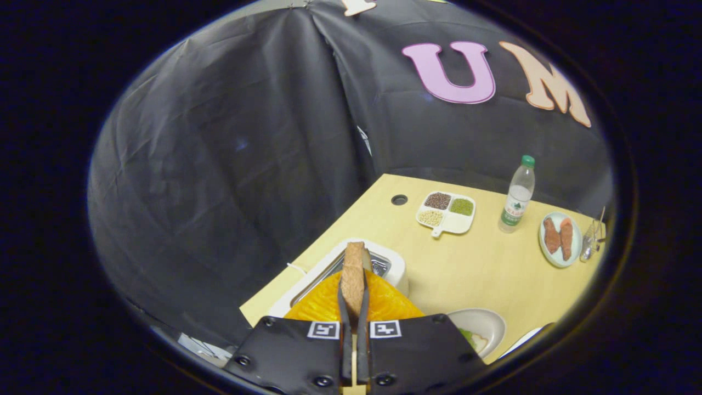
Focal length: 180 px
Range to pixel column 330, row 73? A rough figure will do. 539 mm
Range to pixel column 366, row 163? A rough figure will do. 807 mm
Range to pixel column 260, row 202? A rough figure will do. 595 mm
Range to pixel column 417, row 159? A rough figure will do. 678 mm
